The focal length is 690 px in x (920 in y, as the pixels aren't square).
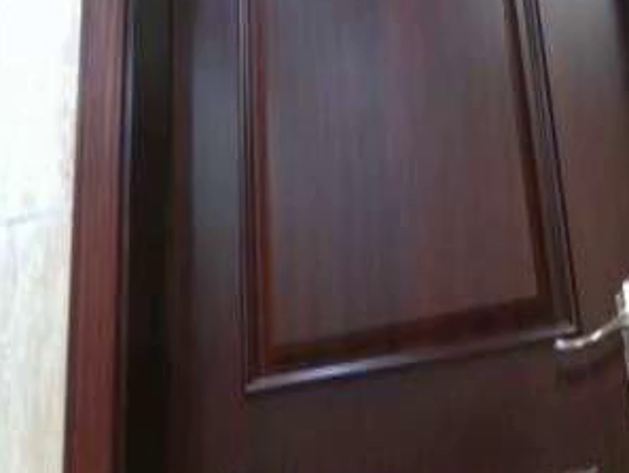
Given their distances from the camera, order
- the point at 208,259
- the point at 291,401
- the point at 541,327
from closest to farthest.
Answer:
the point at 541,327, the point at 291,401, the point at 208,259

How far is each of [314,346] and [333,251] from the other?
0.102 metres

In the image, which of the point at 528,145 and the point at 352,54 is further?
the point at 352,54

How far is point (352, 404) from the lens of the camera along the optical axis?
0.888 m

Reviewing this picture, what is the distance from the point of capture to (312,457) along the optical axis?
2.915ft

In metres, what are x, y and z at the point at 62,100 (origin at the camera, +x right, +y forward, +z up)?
(-0.355, 1.008, 0.143)

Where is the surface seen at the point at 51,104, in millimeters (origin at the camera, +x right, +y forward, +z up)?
(-370, 1011, 139)

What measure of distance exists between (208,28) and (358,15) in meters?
0.245

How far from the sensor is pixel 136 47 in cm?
101.6

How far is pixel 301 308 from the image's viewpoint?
37.13 inches

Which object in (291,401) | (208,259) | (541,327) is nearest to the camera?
(541,327)

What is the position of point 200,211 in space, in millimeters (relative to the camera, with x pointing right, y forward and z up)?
(-166, 1028, 27)

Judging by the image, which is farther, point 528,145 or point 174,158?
point 174,158

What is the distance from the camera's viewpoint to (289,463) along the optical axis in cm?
89.5

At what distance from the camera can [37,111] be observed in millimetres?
1016

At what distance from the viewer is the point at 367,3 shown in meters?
1.030

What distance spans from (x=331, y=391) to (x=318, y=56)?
37.9 cm

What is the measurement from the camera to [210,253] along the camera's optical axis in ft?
3.300

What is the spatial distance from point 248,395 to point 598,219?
1.613ft

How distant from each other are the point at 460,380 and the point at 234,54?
51.8 centimetres

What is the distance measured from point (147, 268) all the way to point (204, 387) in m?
0.145

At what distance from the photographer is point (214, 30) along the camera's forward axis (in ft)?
3.614

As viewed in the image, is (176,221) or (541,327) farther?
(176,221)
